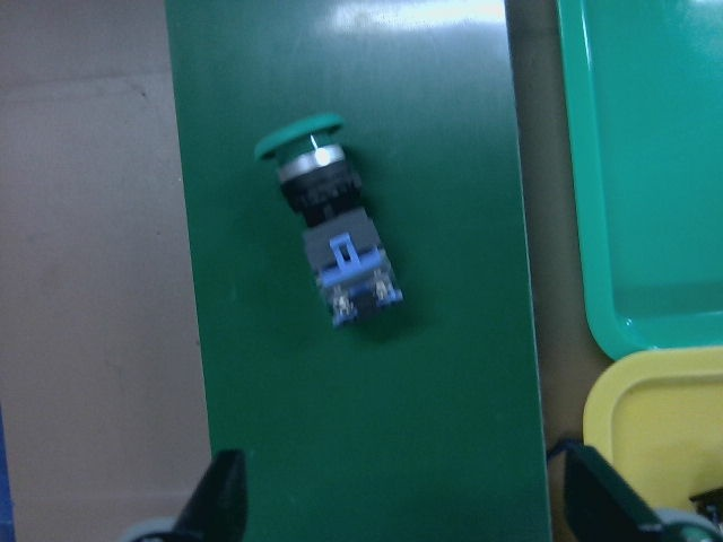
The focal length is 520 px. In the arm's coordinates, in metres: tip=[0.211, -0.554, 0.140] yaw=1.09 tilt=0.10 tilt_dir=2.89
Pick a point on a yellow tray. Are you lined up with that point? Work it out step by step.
Yellow tray: at (653, 409)
Spot straight below the gripper: (395, 403)
Error right in the image ≈ 0.148 m
Error up in the image ≈ -0.023 m
Image right, in the arm's axes = (cos(yaw), sin(yaw)) = (cos(1.09), sin(1.09)) = (0.462, 0.887)
Image up, in the arm's axes = (-sin(yaw), cos(yaw)) = (-0.887, 0.462)
Move = error right · image right + error up · image up = 0.148 · (0.462, 0.887) + (-0.023) · (-0.887, 0.462) = (0.089, 0.121) m
Target = tip + move = (0.211, -0.554) + (0.089, 0.121) = (0.300, -0.433) m
Distance to move = √(0.089² + 0.121²) = 0.150 m
Lined up (within 0.02 m)? 0.150 ≥ 0.02, so no
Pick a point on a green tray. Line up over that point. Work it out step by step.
Green tray: at (644, 59)
Spot straight below the gripper: (395, 403)
Error right in the image ≈ 0.142 m
Error up in the image ≈ 0.175 m
Image right, in the arm's axes = (cos(yaw), sin(yaw)) = (cos(1.09), sin(1.09)) = (0.462, 0.887)
Image up, in the arm's axes = (-sin(yaw), cos(yaw)) = (-0.887, 0.462)
Move = error right · image right + error up · image up = 0.142 · (0.462, 0.887) + 0.175 · (-0.887, 0.462) = (-0.090, 0.207) m
Target = tip + move = (0.211, -0.554) + (-0.090, 0.207) = (0.121, -0.347) m
Distance to move = √((-0.090)² + 0.207²) = 0.226 m
Lined up before moving (within 0.02 m)? 0.226 ≥ 0.02, so no
